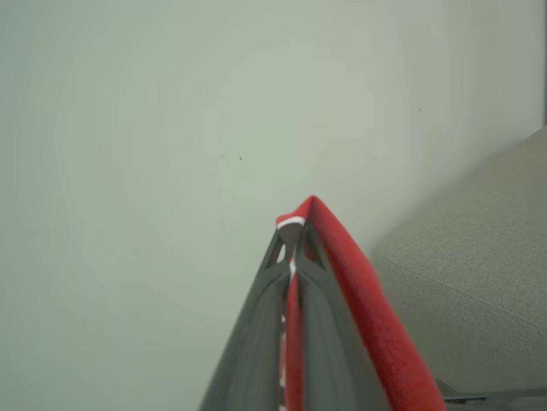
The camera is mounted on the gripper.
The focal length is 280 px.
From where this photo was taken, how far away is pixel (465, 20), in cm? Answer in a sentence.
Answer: Measured from the camera, pixel (465, 20) is 78.0 centimeters away.
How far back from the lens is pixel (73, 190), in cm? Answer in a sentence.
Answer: From the lens, pixel (73, 190) is about 45.9 centimeters away.
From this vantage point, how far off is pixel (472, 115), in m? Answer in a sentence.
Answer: Measured from the camera, pixel (472, 115) is 0.889 meters away.
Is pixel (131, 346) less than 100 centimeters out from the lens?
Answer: Yes
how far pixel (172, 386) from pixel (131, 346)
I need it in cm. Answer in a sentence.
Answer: distance from pixel (172, 386) to pixel (131, 346) is roughly 13.8 centimeters
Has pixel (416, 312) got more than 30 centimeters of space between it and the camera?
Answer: Yes
